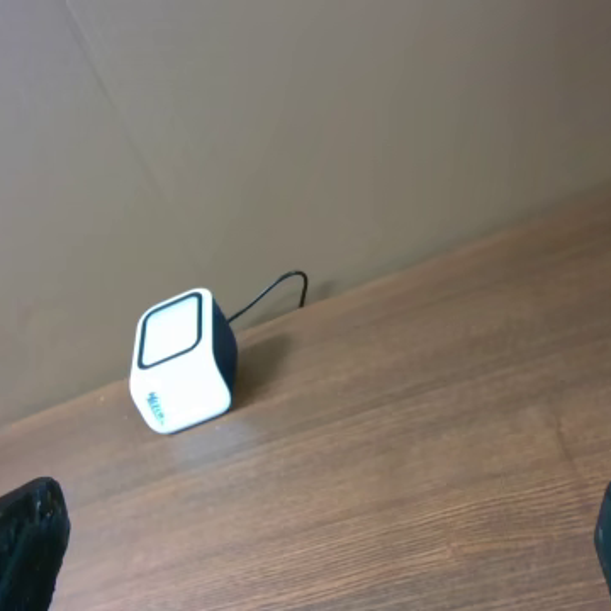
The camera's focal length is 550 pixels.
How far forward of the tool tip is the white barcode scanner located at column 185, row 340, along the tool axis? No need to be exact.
0.39 m.
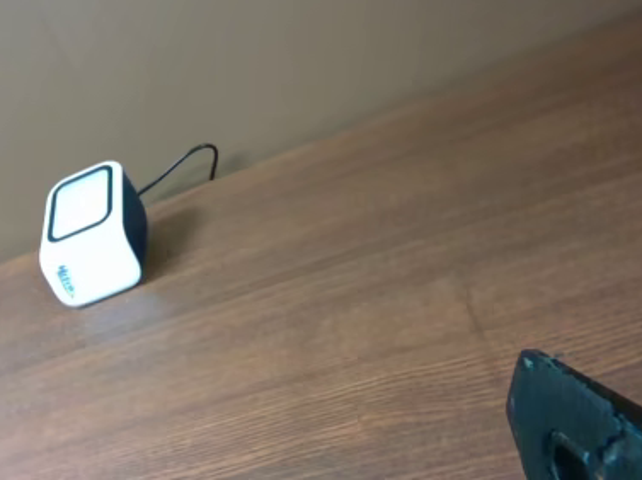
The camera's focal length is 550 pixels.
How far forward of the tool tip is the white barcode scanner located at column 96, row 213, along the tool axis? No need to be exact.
0.38 m.
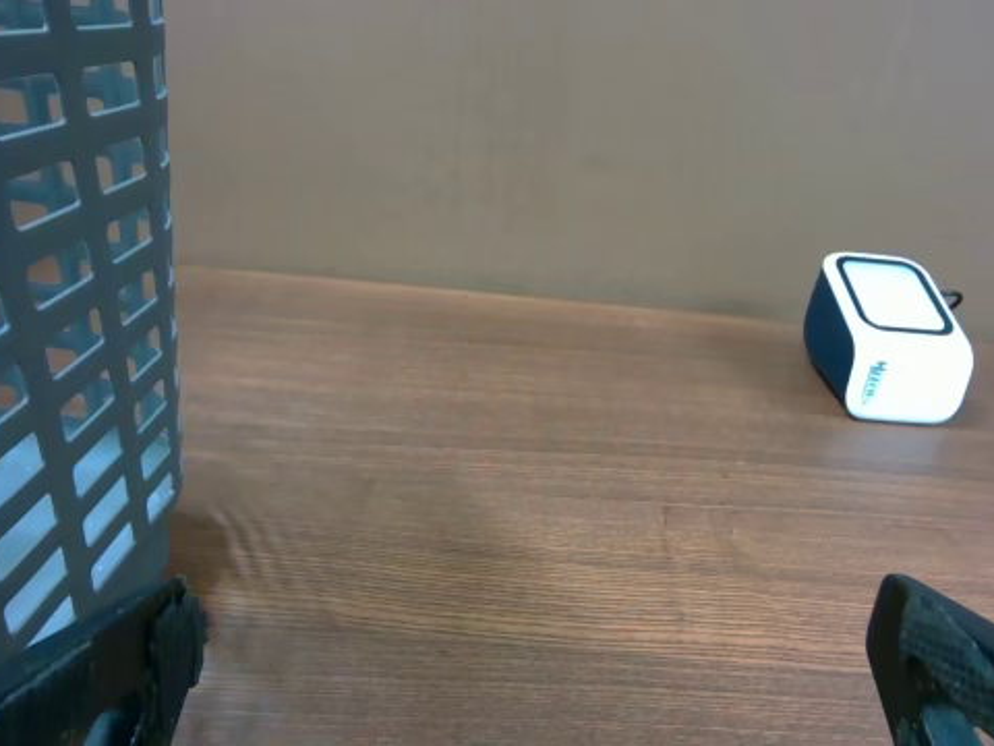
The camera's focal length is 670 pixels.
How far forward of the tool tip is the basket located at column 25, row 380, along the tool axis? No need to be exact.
0.09 m.
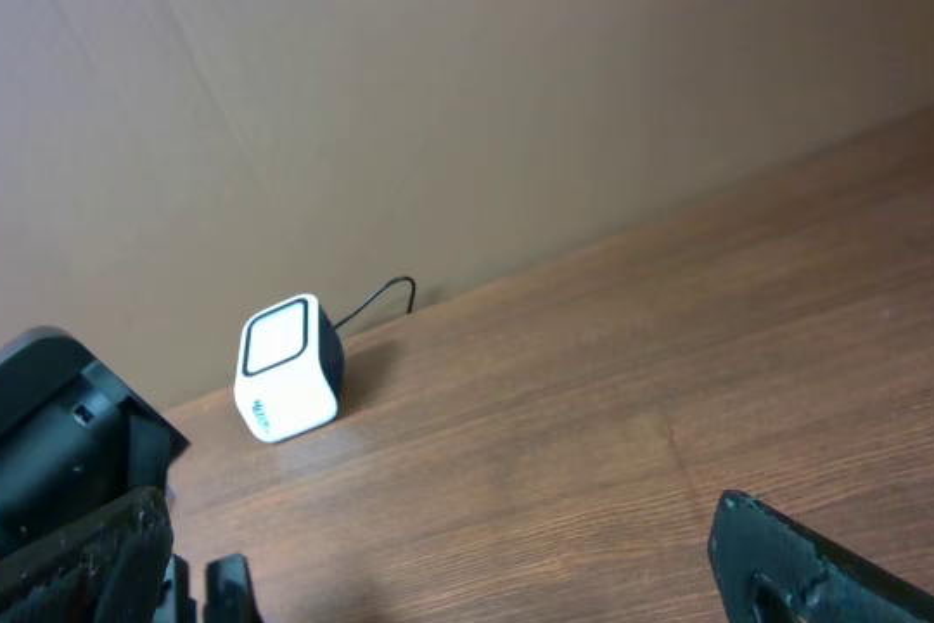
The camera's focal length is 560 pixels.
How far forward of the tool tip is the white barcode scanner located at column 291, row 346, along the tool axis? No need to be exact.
0.39 m.
